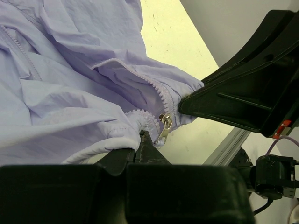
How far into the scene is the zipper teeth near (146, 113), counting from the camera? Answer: 16.1 centimetres
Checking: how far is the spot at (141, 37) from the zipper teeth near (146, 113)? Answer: 29.5 centimetres
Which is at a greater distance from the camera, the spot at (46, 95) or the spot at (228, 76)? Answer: the spot at (46, 95)
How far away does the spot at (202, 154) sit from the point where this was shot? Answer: 46.2 centimetres
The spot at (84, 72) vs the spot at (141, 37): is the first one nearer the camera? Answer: yes
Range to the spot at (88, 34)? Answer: 33.0 centimetres
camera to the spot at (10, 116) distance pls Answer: 24.0 centimetres
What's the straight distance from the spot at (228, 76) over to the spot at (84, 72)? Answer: 25.1 centimetres
